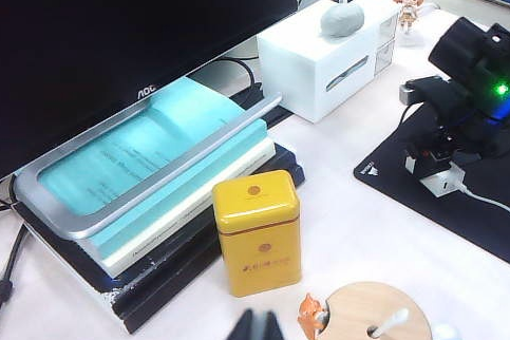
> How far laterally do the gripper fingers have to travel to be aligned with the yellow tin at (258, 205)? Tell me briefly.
Looks like 4.1 cm to the left.
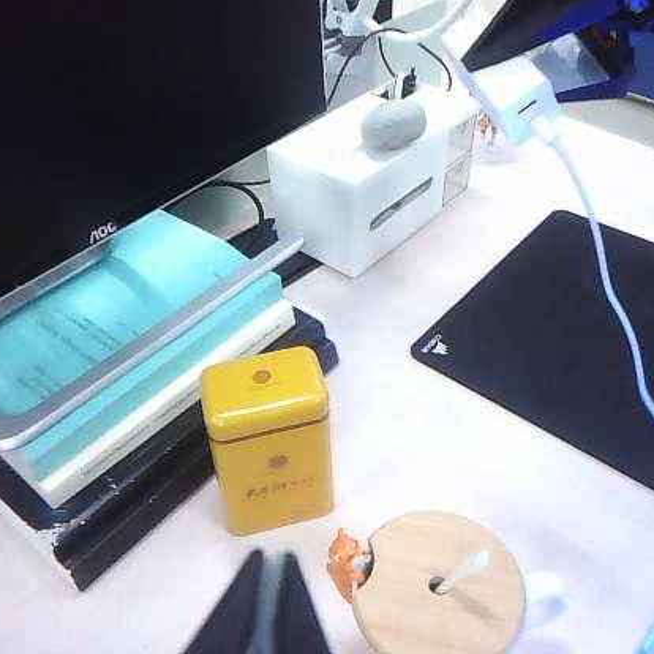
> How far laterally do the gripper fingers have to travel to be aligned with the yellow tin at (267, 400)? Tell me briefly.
Looks like 4.4 cm to the left.
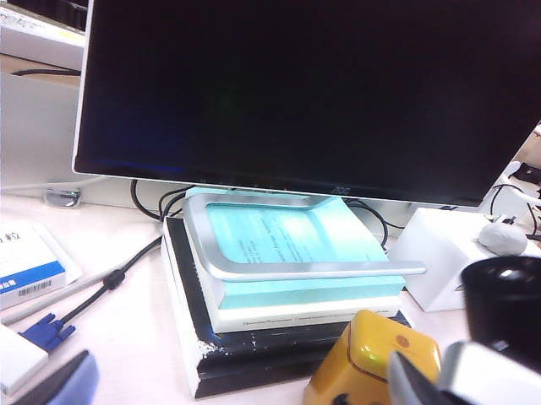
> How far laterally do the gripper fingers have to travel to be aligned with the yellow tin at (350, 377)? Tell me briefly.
Looks like 7.1 cm to the right.
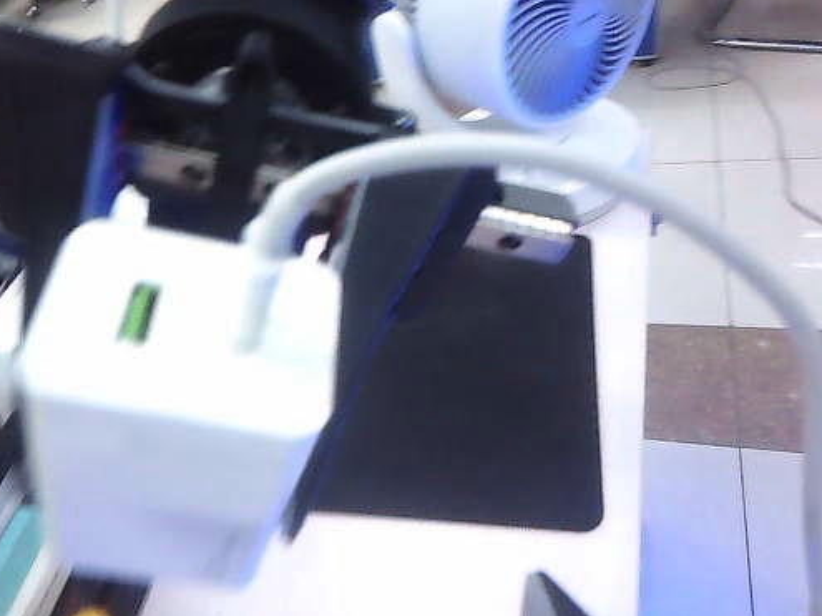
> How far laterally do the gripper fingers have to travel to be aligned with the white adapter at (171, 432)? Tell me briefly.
Looks like 1.0 cm to the left.
